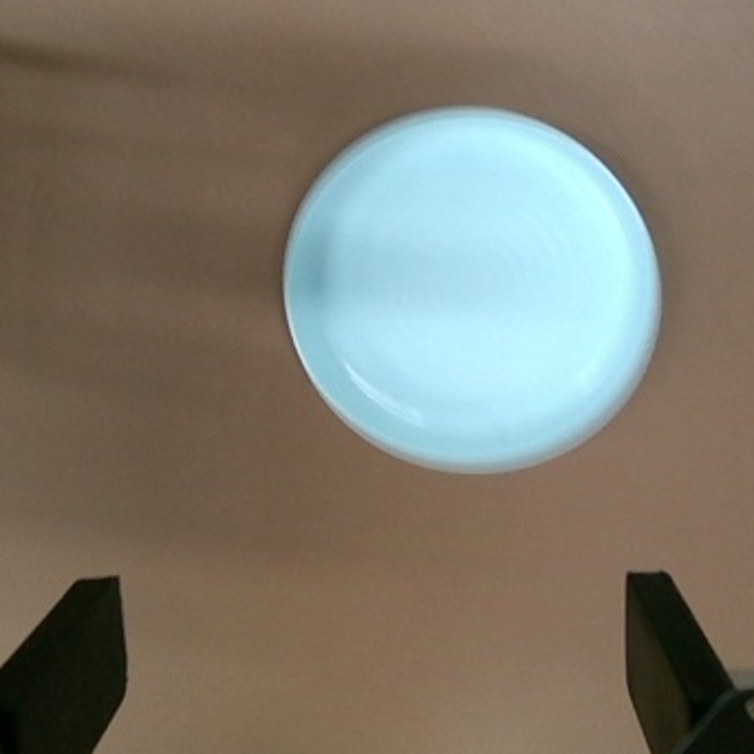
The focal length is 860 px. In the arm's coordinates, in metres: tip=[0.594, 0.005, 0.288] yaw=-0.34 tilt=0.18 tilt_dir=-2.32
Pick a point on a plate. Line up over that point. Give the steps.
Plate: pixel (472, 289)
Where the gripper would land: (443, 243)
Offset right in the image ~ 0.016 m
Offset up in the image ~ -0.023 m
Image right, in the arm's axes = (cos(yaw), sin(yaw)) = (cos(-0.34), sin(-0.34)) = (0.943, -0.333)
Image up, in the arm's axes = (-sin(yaw), cos(yaw)) = (0.333, 0.943)
Move = offset right * image right + offset up * image up = 0.016 * (0.943, -0.333) + (-0.023) * (0.333, 0.943) = (0.007, -0.027) m
New position = tip + move = (0.594, 0.005) + (0.007, -0.027) = (0.601, -0.022) m
Distance to move = sqrt(0.007**2 + (-0.027)**2) = 0.028 m
Lined up before moving (within 0.02 m)? 0.028 >= 0.02, so no
